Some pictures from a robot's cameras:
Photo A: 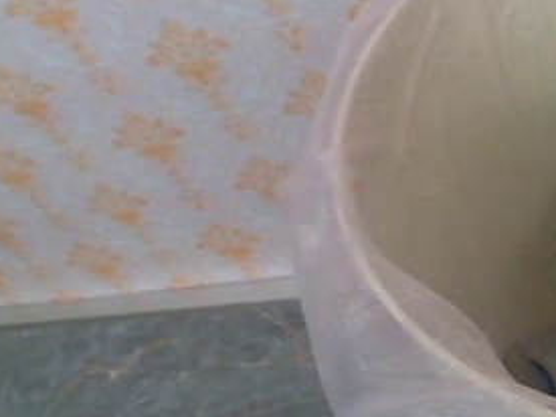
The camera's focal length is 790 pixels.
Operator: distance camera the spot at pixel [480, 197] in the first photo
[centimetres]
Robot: The spot at pixel [480, 197] in the first photo sits about 37 cm away.
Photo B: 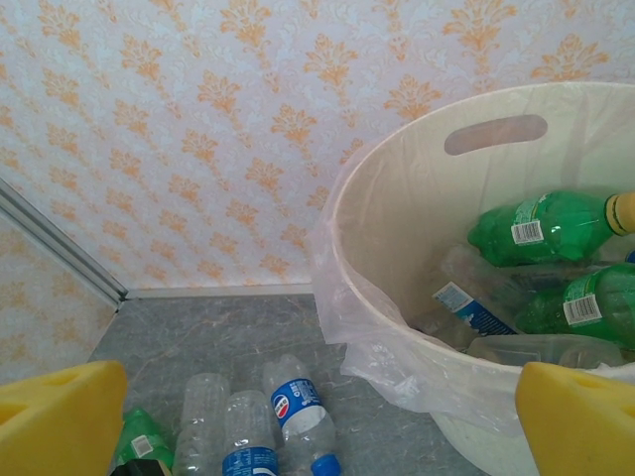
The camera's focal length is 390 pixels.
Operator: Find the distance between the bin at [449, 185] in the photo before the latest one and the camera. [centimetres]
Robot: I'd say 35 cm.
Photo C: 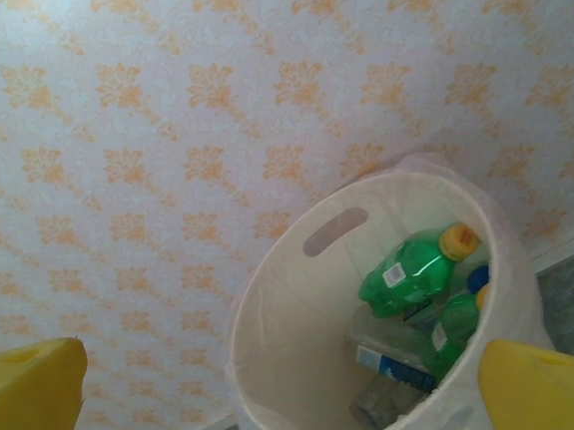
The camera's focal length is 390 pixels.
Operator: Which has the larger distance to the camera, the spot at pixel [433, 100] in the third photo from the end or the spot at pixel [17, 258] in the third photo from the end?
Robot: The spot at pixel [17, 258] in the third photo from the end, by depth.
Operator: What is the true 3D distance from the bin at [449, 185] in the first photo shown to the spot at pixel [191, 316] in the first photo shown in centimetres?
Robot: approx 38 cm
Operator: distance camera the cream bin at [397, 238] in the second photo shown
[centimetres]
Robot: Roughly 39 cm.
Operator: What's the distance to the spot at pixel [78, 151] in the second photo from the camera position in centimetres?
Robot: Approximately 58 cm.
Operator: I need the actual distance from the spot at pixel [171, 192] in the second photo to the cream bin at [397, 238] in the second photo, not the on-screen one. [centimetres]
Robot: Looks like 38 cm.
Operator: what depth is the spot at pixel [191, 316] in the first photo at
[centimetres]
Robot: 69 cm from the camera.
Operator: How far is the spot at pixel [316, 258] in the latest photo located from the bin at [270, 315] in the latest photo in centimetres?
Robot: roughly 9 cm
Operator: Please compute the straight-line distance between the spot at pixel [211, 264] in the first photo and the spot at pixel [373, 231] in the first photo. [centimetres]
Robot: About 45 cm, straight-line.
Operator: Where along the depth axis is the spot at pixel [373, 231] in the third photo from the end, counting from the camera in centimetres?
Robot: About 26 cm from the camera.
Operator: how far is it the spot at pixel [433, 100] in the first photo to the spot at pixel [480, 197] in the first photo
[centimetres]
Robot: Approximately 6 cm.
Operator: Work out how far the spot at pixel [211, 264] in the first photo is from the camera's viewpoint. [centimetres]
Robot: About 70 cm.
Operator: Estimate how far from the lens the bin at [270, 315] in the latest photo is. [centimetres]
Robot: 44 cm from the camera.
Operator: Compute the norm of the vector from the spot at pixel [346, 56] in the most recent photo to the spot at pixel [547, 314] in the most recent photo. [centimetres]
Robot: 41 cm or so.
